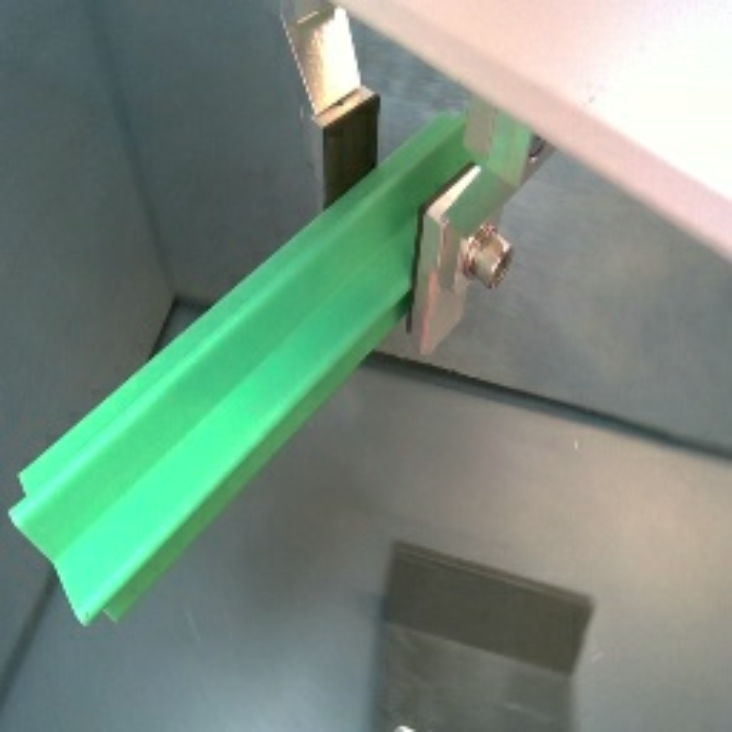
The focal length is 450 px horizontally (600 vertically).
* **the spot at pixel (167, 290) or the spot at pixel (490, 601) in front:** The spot at pixel (490, 601).
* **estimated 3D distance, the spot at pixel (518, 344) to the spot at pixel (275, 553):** 0.214 m.
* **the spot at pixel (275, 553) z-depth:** 0.297 m.
